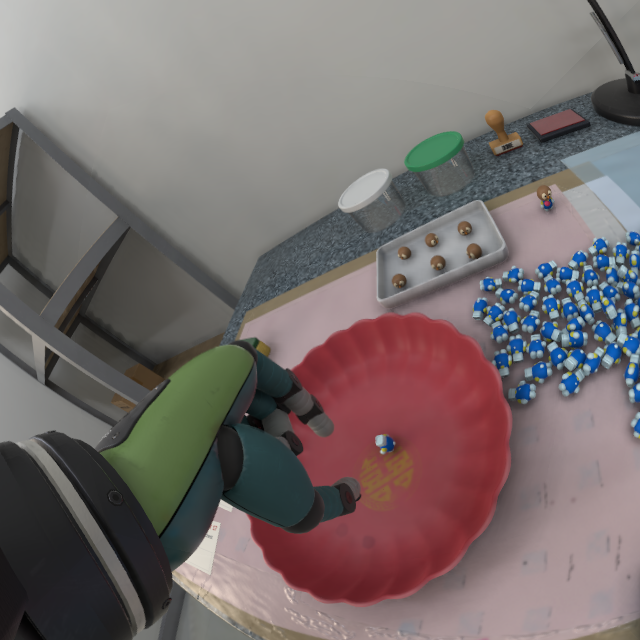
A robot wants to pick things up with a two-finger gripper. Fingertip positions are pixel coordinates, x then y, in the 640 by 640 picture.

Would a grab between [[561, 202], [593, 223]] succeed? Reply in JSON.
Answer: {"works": false, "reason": "finger_hits_object"}

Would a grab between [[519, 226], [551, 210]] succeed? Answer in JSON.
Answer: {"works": false, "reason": "finger_hits_object"}

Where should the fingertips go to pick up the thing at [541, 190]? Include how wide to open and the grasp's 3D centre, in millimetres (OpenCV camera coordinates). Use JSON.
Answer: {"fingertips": [[534, 197], [563, 214]], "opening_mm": 48, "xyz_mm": [238, -119, 249]}

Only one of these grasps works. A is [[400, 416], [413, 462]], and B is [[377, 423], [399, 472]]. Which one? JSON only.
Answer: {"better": "B", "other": "misses"}

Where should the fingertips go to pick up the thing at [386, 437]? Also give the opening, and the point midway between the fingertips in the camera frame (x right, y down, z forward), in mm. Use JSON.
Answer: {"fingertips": [[373, 450], [407, 440]], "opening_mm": 31, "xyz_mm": [56, 101, 232]}

